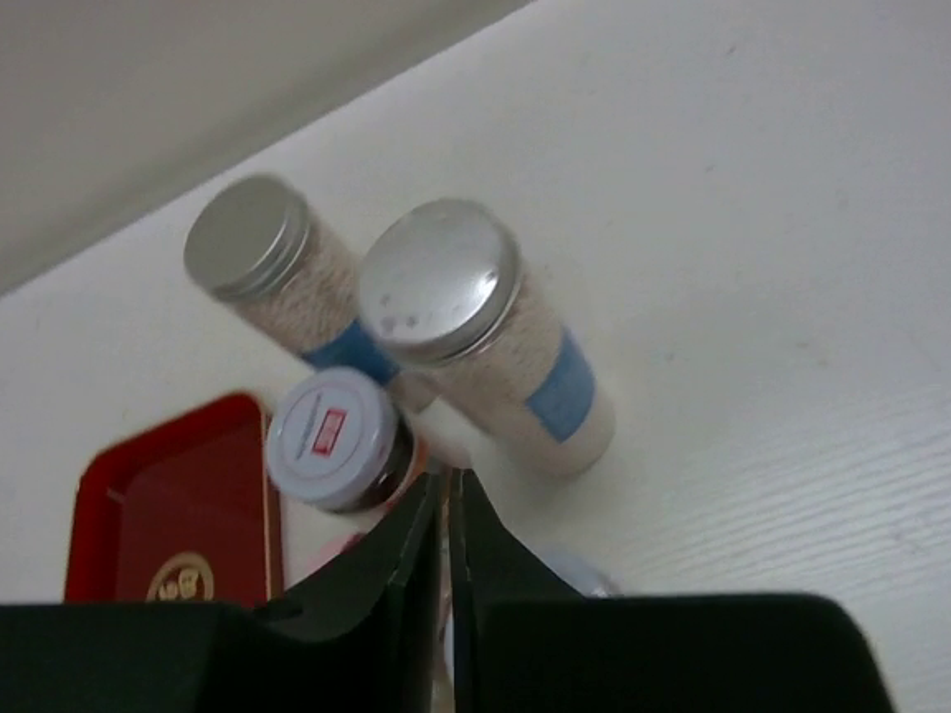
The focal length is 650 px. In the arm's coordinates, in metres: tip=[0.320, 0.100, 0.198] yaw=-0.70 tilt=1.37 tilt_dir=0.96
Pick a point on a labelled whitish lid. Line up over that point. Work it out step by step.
Labelled whitish lid: pixel (331, 433)
Spot straight below the gripper: (630, 607)
Gap right in the picture: about -0.096 m
Gap up in the picture: about 0.066 m
Picture right, in the arm's axes = (cos(yaw), sin(yaw)) = (cos(-0.70), sin(-0.70)) = (0.765, -0.644)
Picture up, in the arm's axes = (-sin(yaw), cos(yaw)) = (0.644, 0.765)
Move = gap right * picture right + gap up * picture up = -0.096 * (0.765, -0.644) + 0.066 * (0.644, 0.765) = (-0.031, 0.112) m
Target = tip + move = (0.320, 0.100) + (-0.031, 0.112) = (0.289, 0.212) m
Length of the move = sqrt((-0.031)^2 + 0.112^2) = 0.116 m
Lined up already (within 0.02 m)? 0.116 >= 0.02, so no
